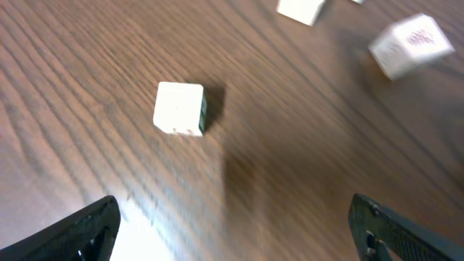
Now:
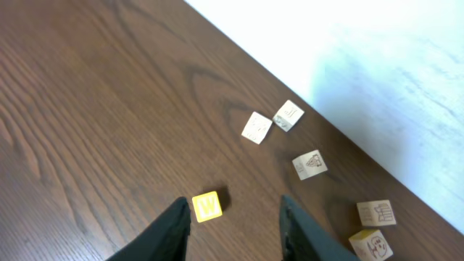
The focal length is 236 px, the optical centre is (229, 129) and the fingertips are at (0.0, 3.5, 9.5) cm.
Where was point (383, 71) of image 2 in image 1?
out of view
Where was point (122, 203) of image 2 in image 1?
[92, 126]
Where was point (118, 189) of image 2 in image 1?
[85, 106]
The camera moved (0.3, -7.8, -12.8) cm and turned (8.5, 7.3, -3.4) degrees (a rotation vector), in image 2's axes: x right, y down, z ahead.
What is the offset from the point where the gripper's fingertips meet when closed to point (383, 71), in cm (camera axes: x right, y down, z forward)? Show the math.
Match in image 1: out of view, so can't triangulate
Estimated depth ≈ 25.3 cm
Right of the camera = (x - centre x) * depth / focal length = (383 - 229) * 25.3 / 236 = 16.5 cm
Down from the camera = (y - centre y) * depth / focal length = (71 - 129) * 25.3 / 236 = -6.2 cm
Offset = (right, down, depth) - fingertips = (16.5, -6.2, 25.3) - (0.0, 3.5, 9.5) = (16.5, -9.7, 15.8) cm
Between the fingers? no
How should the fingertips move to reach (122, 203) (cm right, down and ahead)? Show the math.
Match in image 1: (92, 126)
Lens distortion: small
With the camera's turn undone = (92, 126) rotated by (-8.5, -7.3, 3.4) degrees = (47, 153)
Shift in x = 47 - 122 = -75 px
Pixels from centre = 47 - 229 = -182 px
Depth = (focal length * move right - pixels from centre * move ahead) / shift = (236 * 0.3 - (-182) * (-12.8)) / (-75) = (70.8 - 2329.6) / (-75) = -2258.8 / (-75) = 30.1 cm
Right of the camera = (x - centre x) * depth / focal length = (122 - 229) * 30.1 / 236 = -13.6 cm
Down from the camera = (y - centre y) * depth / focal length = (203 - 129) * 30.1 / 236 = 9.4 cm
Offset = (right, down, depth) - fingertips = (-13.6, 9.4, 30.1) - (0.0, 3.5, 9.5) = (-13.6, 5.9, 20.6) cm
Between the fingers? no
